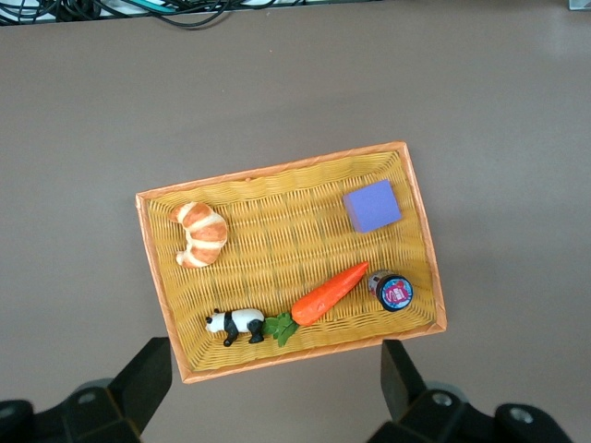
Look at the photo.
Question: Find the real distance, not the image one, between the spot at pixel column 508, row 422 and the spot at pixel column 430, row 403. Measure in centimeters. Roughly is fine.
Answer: About 2 cm.

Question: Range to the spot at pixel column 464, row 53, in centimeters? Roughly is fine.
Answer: Roughly 57 cm from the viewpoint.

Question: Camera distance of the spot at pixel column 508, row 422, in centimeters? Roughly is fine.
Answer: 9 cm, roughly.

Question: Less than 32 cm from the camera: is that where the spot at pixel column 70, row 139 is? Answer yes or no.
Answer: no

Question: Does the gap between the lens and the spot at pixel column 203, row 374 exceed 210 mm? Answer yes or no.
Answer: yes

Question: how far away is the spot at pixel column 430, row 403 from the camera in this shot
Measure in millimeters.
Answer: Somewhere near 103 mm.

